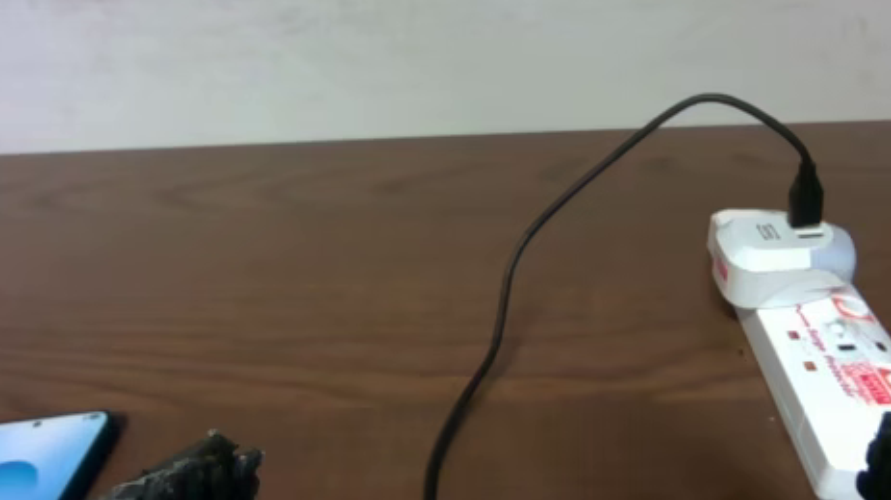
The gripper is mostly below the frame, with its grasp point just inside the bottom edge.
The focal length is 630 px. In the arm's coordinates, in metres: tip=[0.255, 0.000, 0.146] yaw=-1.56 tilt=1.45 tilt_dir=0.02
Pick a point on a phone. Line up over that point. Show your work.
Phone: pixel (14, 474)
Where the gripper would land: below the image
Offset right in the image ≈ -0.249 m
Offset up in the image ≈ 0.126 m
Image right, in the arm's axes = (cos(yaw), sin(yaw)) = (cos(-1.56), sin(-1.56)) = (0.011, -1.000)
Image up, in the arm's axes = (-sin(yaw), cos(yaw)) = (1.000, 0.011)
Move = offset right · image right + offset up · image up = -0.249 · (0.011, -1.000) + 0.126 · (1.000, 0.011) = (0.123, 0.250) m
New position = tip + move = (0.255, 0.000) + (0.123, 0.250) = (0.378, 0.250) m
Distance to move = √(0.123² + 0.250²) = 0.279 m
Lined up before moving (within 0.02 m)? 0.279 ≥ 0.02, so no
